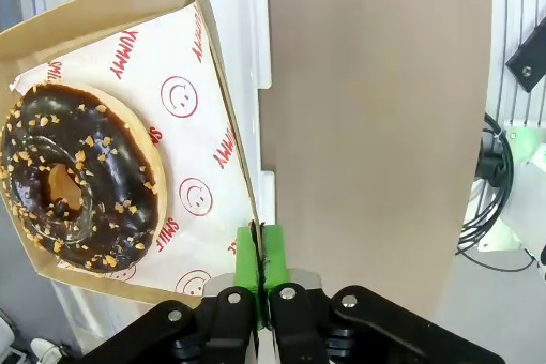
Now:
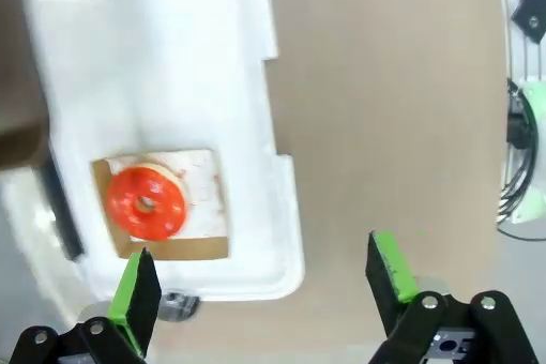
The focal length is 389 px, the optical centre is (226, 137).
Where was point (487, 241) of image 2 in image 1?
[442, 269]
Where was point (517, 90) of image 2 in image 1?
[500, 132]
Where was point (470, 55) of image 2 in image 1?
[449, 106]
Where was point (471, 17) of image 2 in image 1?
[456, 72]
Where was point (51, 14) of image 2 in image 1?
hidden
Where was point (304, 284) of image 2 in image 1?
hidden
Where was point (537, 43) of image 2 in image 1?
[528, 91]
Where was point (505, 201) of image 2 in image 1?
[474, 230]
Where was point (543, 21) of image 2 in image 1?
[537, 71]
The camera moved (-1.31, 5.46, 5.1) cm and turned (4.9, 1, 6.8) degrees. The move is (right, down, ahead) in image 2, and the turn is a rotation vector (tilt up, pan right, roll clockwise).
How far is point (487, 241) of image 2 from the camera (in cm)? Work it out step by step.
Match in image 1: (442, 269)
Lens distortion: too large to triangulate
Estimated depth ≈ 39.7 cm
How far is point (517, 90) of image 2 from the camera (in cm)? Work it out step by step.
Match in image 1: (500, 132)
Lens distortion: too large to triangulate
Estimated depth ≈ 44.9 cm
